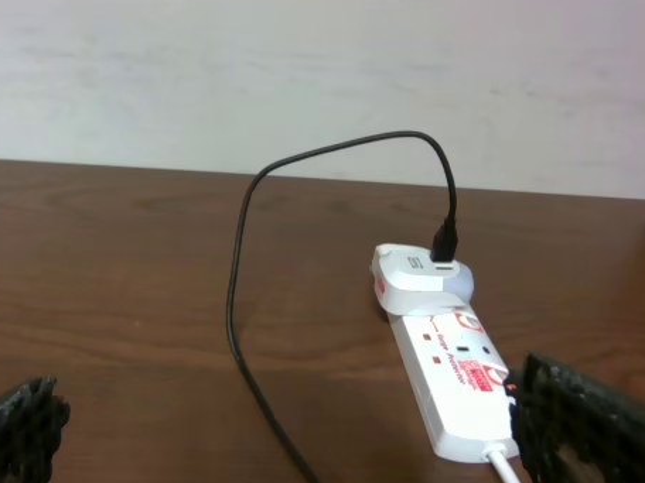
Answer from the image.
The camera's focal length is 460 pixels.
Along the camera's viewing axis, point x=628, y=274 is 49 cm out.
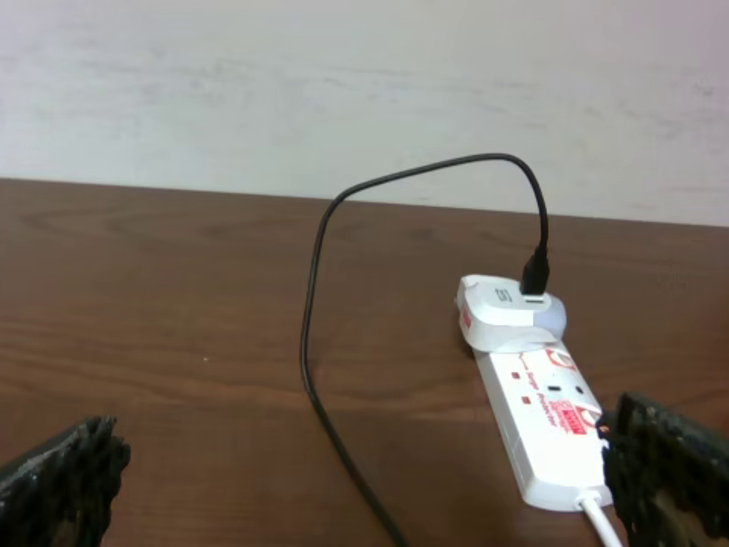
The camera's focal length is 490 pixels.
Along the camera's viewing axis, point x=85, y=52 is 52 cm out.
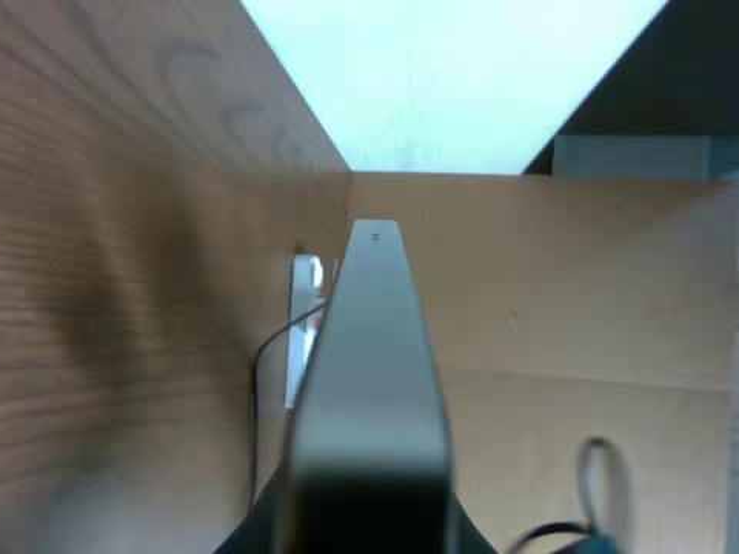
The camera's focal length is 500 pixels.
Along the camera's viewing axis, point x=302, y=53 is 53 cm out.
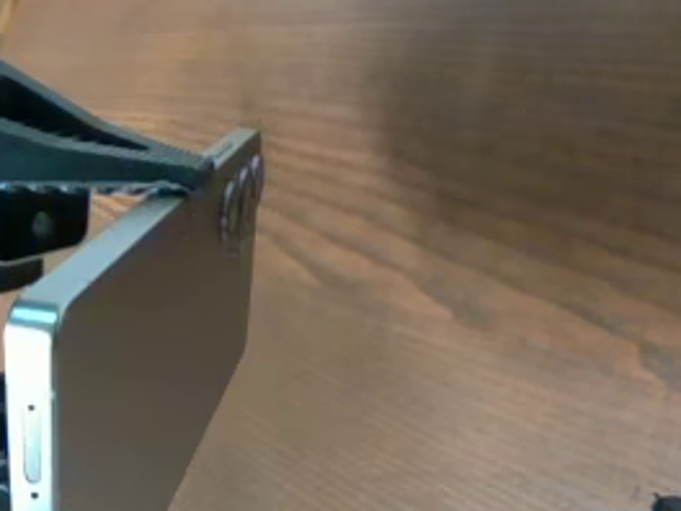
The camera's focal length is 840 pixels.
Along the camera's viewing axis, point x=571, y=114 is 34 cm out.
